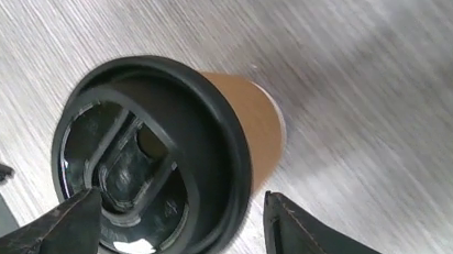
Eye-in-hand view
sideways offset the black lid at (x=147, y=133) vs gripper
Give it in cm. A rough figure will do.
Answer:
1 to the left
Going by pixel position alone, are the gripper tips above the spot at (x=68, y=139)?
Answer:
no
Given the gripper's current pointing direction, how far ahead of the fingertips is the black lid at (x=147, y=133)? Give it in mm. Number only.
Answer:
18
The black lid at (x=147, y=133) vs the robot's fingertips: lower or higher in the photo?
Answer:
higher
